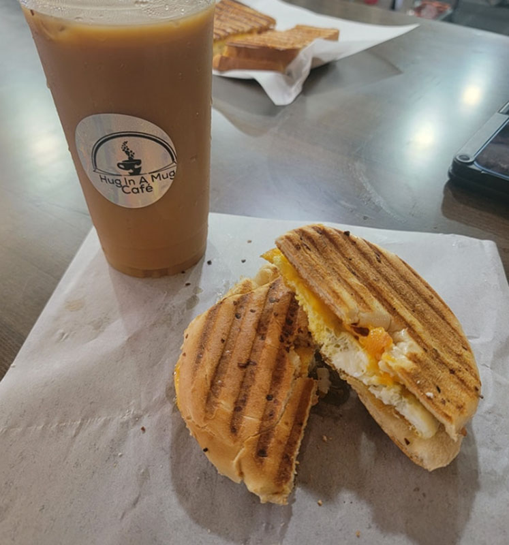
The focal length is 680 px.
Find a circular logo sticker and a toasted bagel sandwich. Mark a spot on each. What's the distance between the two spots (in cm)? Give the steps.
Circular logo sticker: at (126, 158), depth ≈ 28.7 cm
Toasted bagel sandwich: at (384, 337), depth ≈ 27.2 cm
Offset across the image ≈ 12.9 cm
Depth offset = 28.7 − 27.2 = 1.5 cm
Total distance = √(offset across the image² + depth offset²) = √(12.9² + 1.5²) = 13.0 cm
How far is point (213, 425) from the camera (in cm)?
26.2
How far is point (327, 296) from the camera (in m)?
0.279
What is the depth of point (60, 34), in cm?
25.5
